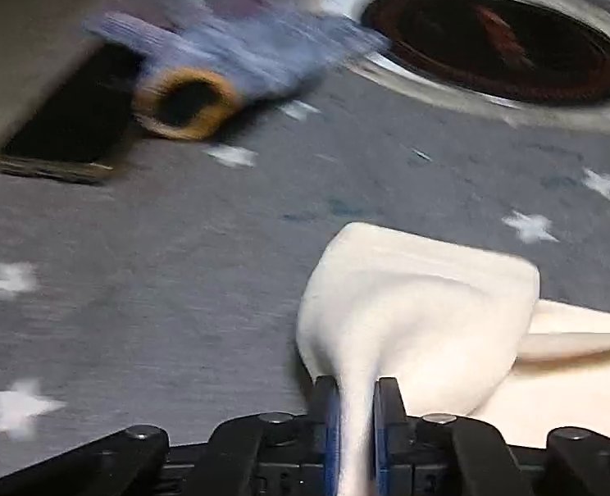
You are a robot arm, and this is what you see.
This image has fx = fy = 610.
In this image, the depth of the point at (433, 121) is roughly 0.35 meters.
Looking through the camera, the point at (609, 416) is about 0.19 meters away.
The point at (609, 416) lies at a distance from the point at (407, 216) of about 0.13 meters.
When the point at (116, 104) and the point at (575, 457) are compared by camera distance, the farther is the point at (116, 104).
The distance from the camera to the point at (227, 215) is 0.28 meters.
